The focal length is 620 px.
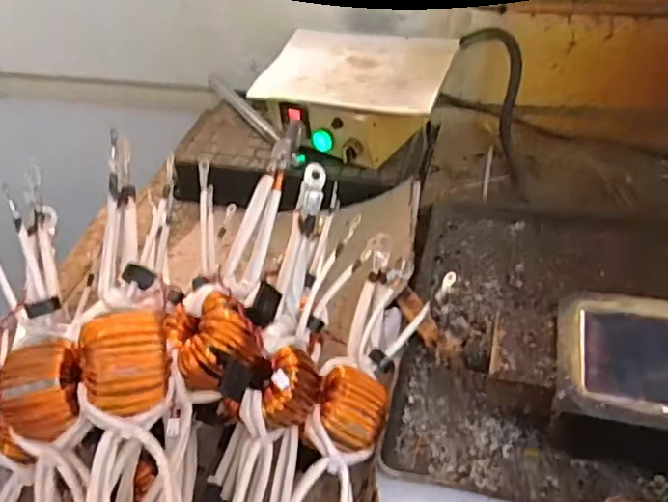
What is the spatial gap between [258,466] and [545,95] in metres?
0.71

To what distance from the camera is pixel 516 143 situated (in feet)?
3.12

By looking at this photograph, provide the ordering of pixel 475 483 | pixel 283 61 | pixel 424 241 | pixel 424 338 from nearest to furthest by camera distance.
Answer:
pixel 475 483, pixel 424 338, pixel 424 241, pixel 283 61

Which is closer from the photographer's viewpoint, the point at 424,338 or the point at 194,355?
the point at 194,355

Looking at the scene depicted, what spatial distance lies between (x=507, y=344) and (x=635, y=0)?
55.5 cm

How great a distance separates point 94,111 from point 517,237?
0.84 meters

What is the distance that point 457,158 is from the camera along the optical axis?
0.94 meters

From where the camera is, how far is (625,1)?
0.84 metres

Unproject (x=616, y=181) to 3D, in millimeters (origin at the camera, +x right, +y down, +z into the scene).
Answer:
(399, -99, 869)

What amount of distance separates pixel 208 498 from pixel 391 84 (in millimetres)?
559

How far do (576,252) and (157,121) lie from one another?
0.83 meters

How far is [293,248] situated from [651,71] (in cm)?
63.2

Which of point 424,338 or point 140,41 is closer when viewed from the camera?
point 424,338

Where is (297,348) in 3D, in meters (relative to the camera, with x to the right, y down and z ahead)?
(-0.033, 0.090, 0.569)

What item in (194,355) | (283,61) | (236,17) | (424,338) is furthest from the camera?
(236,17)

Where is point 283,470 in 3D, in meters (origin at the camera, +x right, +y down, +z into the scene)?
(-0.046, 0.197, 0.553)

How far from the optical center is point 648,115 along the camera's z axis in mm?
936

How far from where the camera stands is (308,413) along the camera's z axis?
0.57 m

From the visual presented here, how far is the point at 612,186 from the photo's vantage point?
85.0 cm

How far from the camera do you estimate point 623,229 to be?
77.7 cm

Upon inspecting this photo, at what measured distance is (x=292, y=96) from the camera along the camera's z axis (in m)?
0.85

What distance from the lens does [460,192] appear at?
2.922 ft

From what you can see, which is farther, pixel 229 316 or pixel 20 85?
pixel 20 85
